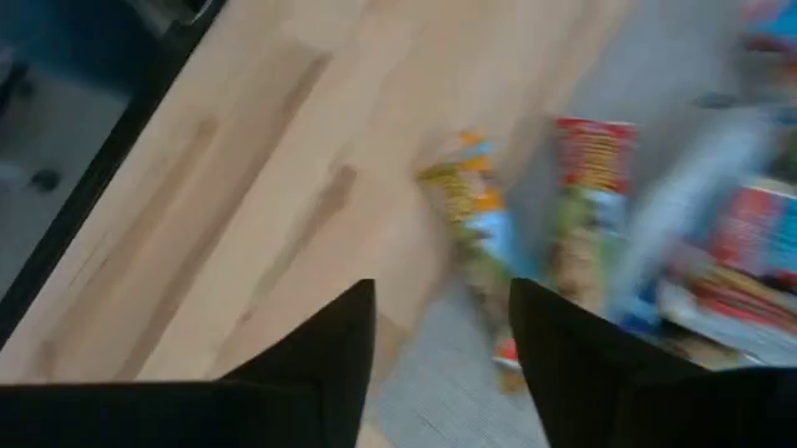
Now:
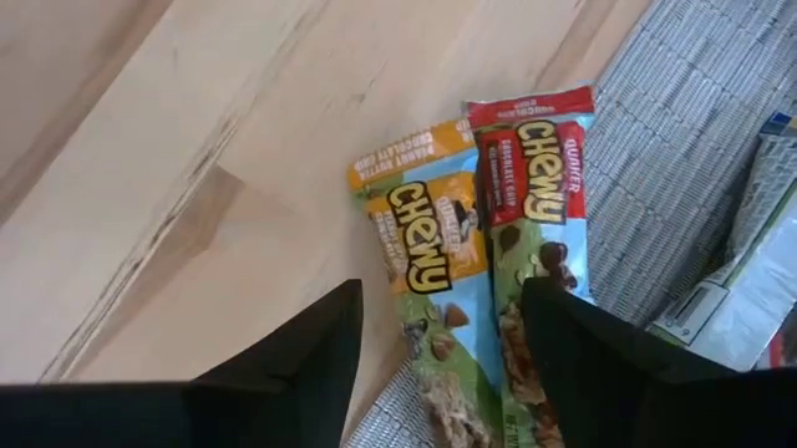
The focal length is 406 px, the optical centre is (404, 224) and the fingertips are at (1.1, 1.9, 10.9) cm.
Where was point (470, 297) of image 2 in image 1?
[494, 222]
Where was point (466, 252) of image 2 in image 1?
[489, 199]
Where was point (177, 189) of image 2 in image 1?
[323, 179]
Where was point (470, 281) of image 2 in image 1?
[493, 214]
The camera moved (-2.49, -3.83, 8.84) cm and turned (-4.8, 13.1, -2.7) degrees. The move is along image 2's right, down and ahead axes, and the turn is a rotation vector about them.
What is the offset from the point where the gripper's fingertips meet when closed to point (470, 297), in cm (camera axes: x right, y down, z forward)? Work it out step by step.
Same point in image 1: (494, 222)
Lens distortion: small
Corrected for the turn = (494, 222) rotated by (4.8, -13.1, 2.7) degrees = (401, 190)
Disparity in y = 190 − 297 = -107 px
Pixels from centre = 190 − 224 = -34 px
Depth = (focal length × move down − pixels from centre × move ahead) / disparity = (406 × (-3.83) − (-34) × 8.84) / (-107) = (-1554.98 − (-300.56)) / (-107) = -1254.42 / (-107) = 11.7 cm
Right of the camera = (x − centre x) × depth / focal length = (470 − 404) × 11.7 / 406 = 1.9 cm
Down from the camera = (y − centre y) × depth / focal length = (297 − 224) × 11.7 / 406 = 2.1 cm
From the fingertips = (right, down, depth) − fingertips = (1.9, 2.1, 11.7) − (1.1, 1.9, 10.9) = (0.8, 0.2, 0.8) cm
If I closed now, would that point be between the fingertips? maybe
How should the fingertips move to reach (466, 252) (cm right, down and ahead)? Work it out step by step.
Same point in image 1: (489, 199)
Lens distortion: small
Corrected for the turn = (489, 199) rotated by (4.8, -13.1, 2.7) degrees = (397, 167)
Disparity in y = 167 − 252 = -85 px
Pixels from centre = 167 − 224 = -57 px
Depth = (focal length × move down − pixels from centre × move ahead) / disparity = (406 × (-3.83) − (-57) × 8.84) / (-85) = (-1554.98 − (-503.88)) / (-85) = -1051.1 / (-85) = 12.4 cm
Right of the camera = (x − centre x) × depth / focal length = (466 − 404) × 12.4 / 406 = 1.9 cm
Down from the camera = (y − centre y) × depth / focal length = (252 − 224) × 12.4 / 406 = 0.9 cm
From the fingertips = (right, down, depth) − fingertips = (1.9, 0.9, 12.4) − (1.1, 1.9, 10.9) = (0.8, -1.0, 1.5) cm
If I closed now, would that point be between the fingertips? no
